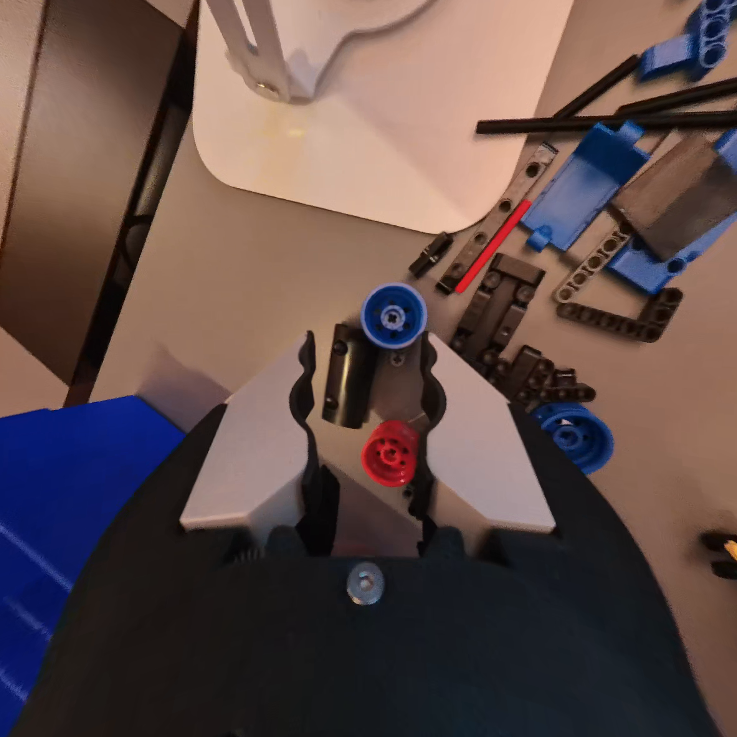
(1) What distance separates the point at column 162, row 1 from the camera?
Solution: The distance from the camera to the point at column 162, row 1 is 162 millimetres.
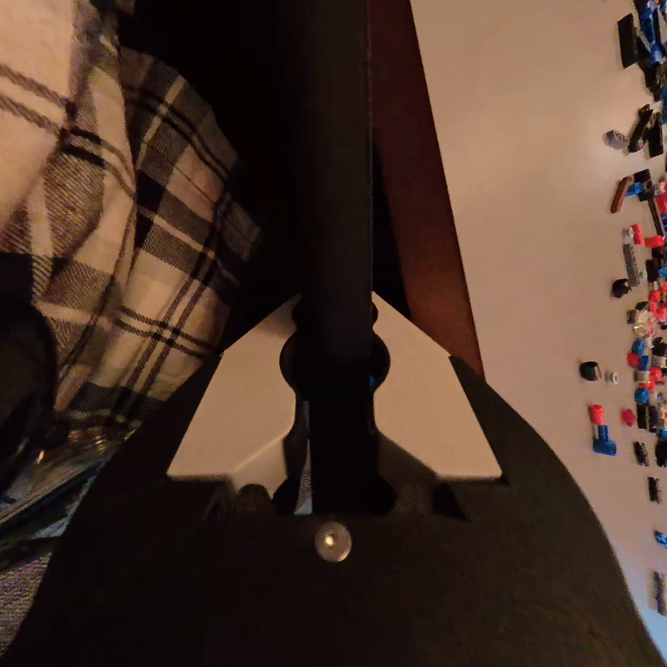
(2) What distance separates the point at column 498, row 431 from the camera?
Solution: The distance from the camera to the point at column 498, row 431 is 72 millimetres.
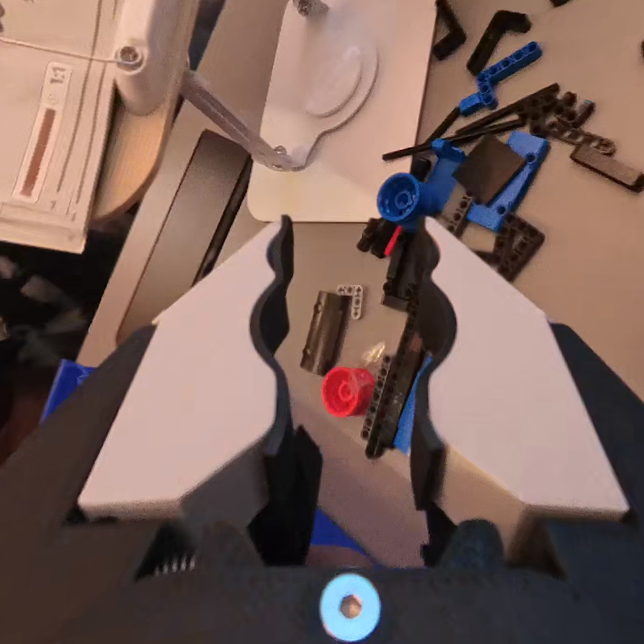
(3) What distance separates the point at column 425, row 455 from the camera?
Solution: The distance from the camera to the point at column 425, row 455 is 74 millimetres.
